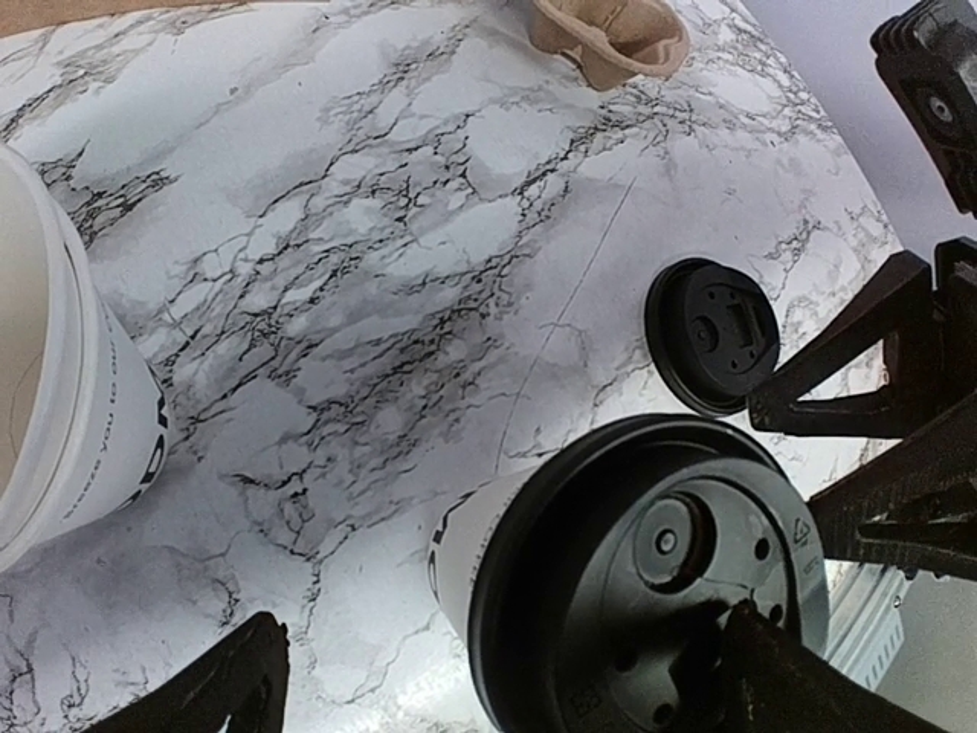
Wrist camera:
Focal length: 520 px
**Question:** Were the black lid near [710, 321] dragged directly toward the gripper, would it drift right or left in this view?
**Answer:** left

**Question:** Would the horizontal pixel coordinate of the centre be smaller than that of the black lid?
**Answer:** yes

